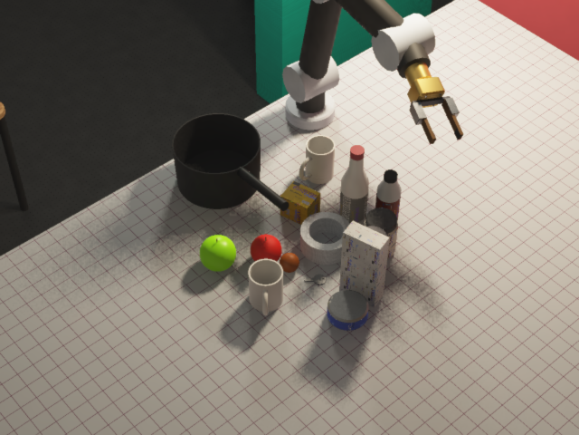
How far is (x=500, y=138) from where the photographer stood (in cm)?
251.6

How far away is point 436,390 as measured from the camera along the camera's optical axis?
6.642 ft

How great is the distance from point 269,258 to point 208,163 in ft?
1.18

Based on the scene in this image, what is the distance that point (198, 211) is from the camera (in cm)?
234.5

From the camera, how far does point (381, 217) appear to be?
7.215ft

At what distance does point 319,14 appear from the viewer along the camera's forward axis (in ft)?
7.43

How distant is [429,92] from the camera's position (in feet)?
7.01

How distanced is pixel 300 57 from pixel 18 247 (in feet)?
2.54

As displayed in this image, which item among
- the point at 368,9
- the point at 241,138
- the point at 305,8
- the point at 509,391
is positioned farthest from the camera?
the point at 305,8

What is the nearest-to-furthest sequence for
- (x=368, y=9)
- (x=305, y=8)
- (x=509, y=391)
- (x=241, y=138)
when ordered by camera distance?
1. (x=509, y=391)
2. (x=368, y=9)
3. (x=241, y=138)
4. (x=305, y=8)

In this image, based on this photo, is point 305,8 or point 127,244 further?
point 305,8

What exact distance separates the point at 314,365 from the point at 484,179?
2.170 ft

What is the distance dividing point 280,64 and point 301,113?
4.328 feet

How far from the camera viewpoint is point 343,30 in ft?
12.86

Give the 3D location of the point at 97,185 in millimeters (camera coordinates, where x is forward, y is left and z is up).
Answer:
(3700, 687, 115)

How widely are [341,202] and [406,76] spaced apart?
0.30 metres

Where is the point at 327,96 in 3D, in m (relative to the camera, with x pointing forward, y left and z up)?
(2.564, -0.095, 0.299)

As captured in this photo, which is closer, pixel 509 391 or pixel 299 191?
pixel 509 391

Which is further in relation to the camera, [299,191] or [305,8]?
[305,8]

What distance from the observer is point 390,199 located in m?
2.24

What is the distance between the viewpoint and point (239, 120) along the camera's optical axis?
2.39 m

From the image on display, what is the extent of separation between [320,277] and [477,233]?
37.5cm

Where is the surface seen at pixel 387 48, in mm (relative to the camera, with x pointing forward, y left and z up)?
(2196, -208, 358)
